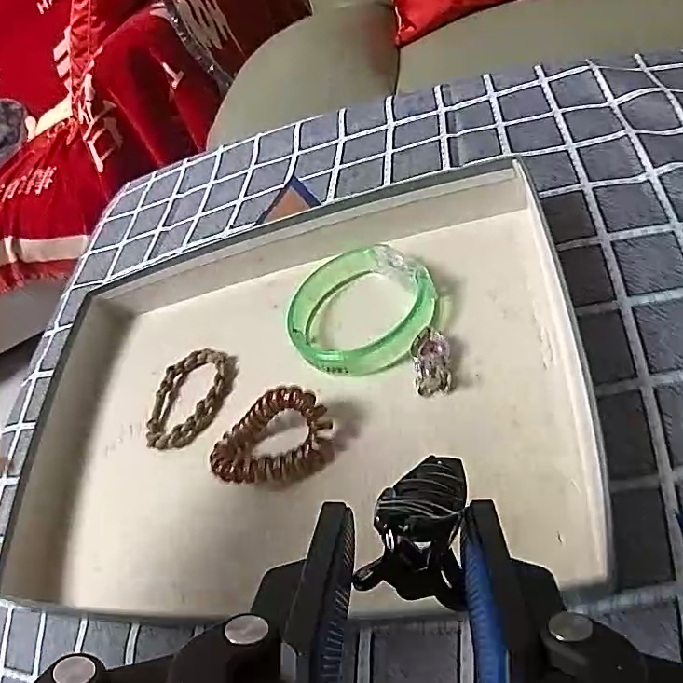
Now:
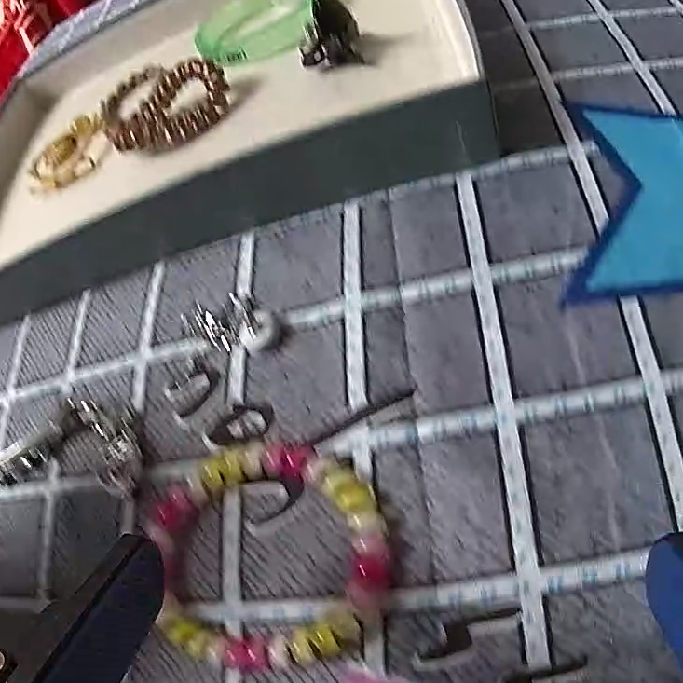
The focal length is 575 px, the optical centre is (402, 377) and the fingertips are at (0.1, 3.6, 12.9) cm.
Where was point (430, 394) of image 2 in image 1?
out of view
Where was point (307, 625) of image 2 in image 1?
out of view
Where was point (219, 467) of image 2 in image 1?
out of view
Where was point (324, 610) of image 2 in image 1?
out of view
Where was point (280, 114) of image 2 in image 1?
[386, 466]
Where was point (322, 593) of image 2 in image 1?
out of view
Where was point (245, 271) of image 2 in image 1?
[364, 670]
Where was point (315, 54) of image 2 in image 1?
[421, 382]
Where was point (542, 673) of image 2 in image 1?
out of view
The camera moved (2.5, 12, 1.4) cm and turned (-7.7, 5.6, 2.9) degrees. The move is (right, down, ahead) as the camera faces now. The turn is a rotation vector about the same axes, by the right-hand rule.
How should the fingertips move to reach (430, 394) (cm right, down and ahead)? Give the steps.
Match in image 1: out of view, so can't triangulate
Depth by eye ≈ 15.2 cm
Right of the camera = (x - centre x) × depth / focal length = (430 - 402) × 15.2 / 575 = 0.7 cm
Down from the camera = (y - centre y) × depth / focal length = (394 - 377) × 15.2 / 575 = 0.4 cm
From the fingertips = (right, down, depth) - fingertips = (0.7, 0.4, 15.2) - (0.1, 3.6, 12.9) = (0.6, -3.2, 2.3) cm
Would closing now pinch that exact spot? no
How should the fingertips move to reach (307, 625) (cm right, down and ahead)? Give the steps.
Match in image 1: out of view, so can't triangulate
Depth by eye ≈ 13.4 cm
Right of the camera ≈ -2.4 cm
Down from the camera ≈ 6.3 cm
From the fingertips = (right, down, depth) - fingertips = (-2.4, 6.3, 13.4) - (0.1, 3.6, 12.9) = (-2.5, 2.7, 0.5) cm
Would closing now pinch that exact spot? no
